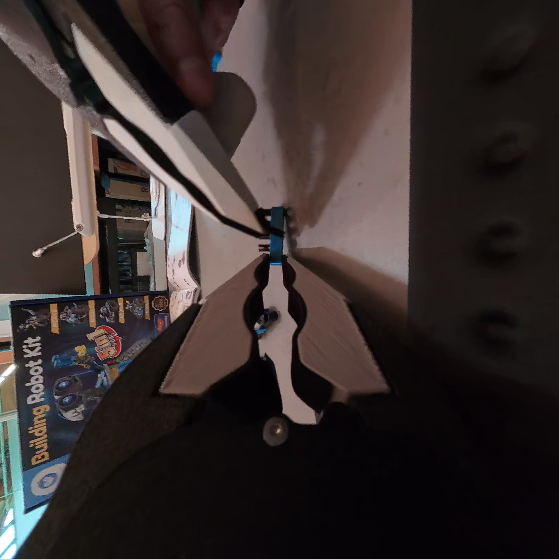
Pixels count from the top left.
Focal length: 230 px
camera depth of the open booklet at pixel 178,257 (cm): 34.9
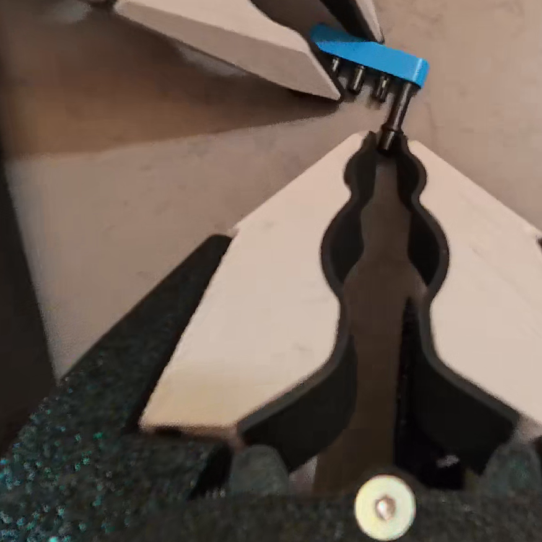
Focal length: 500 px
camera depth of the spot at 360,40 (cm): 14.1
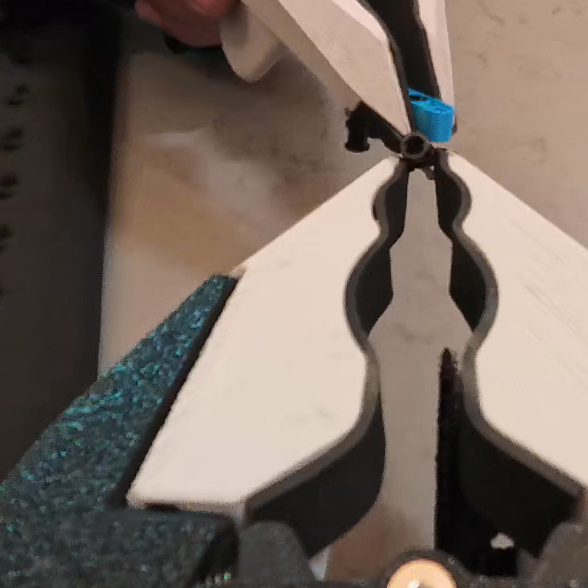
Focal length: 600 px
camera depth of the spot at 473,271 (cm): 9.7
